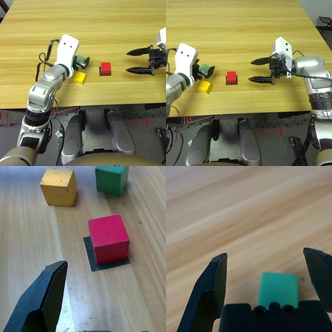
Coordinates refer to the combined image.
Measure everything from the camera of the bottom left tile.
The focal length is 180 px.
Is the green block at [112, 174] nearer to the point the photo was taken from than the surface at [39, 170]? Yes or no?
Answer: Yes.
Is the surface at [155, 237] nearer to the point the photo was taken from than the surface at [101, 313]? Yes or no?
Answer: No.
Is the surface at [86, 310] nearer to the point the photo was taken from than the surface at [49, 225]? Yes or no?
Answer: Yes.
